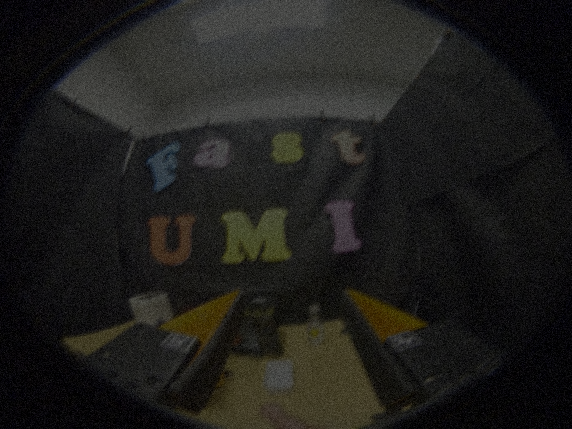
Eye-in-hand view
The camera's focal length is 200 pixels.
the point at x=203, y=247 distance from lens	96.7 cm
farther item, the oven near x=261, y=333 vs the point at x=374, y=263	the point at x=374, y=263
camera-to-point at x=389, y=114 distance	111.2 cm
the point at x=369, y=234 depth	99.5 cm
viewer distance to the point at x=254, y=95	183.3 cm
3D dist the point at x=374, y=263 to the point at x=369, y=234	18.7 cm
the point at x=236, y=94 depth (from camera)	186.4 cm
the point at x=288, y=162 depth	114.5 cm
